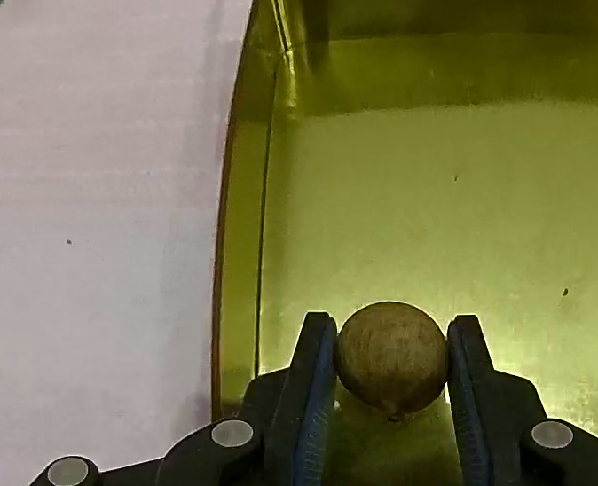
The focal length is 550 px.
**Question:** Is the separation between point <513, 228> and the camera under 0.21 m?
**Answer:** Yes

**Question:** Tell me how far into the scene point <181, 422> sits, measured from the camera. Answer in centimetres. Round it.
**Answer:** It's 16 cm away.

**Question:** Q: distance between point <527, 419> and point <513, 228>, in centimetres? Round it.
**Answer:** Best guess: 10 cm.

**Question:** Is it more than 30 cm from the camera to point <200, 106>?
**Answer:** No

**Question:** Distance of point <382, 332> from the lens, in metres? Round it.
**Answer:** Depth: 0.11 m.

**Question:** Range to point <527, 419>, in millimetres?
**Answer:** Around 81 mm.

